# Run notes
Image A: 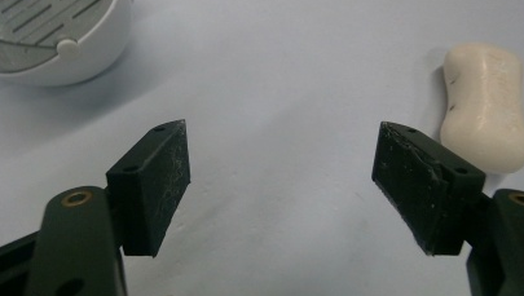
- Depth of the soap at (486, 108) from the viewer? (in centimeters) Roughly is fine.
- 17 centimetres
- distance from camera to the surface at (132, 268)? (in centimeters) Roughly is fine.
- 14 centimetres
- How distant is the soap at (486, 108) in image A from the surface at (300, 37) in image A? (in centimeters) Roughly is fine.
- 13 centimetres
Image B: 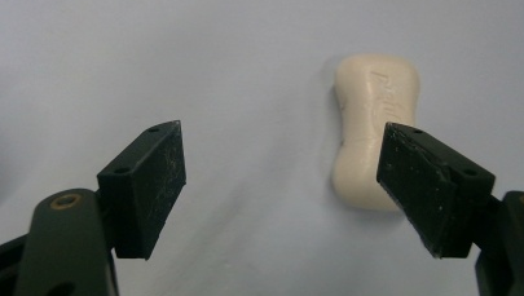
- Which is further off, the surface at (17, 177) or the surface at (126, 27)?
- the surface at (126, 27)
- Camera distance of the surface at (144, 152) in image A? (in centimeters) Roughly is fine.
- 8 centimetres
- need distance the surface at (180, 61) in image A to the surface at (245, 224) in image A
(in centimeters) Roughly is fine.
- 12 centimetres
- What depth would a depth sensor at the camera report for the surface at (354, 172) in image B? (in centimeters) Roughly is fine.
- 15 centimetres
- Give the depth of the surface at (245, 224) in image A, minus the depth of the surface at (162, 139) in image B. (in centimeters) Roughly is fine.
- 7 centimetres
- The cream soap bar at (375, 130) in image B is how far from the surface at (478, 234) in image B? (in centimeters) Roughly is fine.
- 9 centimetres
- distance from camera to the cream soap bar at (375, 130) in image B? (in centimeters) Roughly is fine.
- 15 centimetres
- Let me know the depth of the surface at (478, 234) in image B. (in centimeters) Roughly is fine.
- 7 centimetres
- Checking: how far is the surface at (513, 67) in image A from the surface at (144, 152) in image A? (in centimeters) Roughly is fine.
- 23 centimetres
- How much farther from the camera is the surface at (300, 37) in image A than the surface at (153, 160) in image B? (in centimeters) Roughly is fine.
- 13 centimetres
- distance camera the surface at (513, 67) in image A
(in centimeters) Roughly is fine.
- 18 centimetres
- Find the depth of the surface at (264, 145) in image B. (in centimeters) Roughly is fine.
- 18 centimetres
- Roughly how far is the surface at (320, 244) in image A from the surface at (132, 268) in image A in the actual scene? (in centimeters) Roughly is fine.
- 10 centimetres
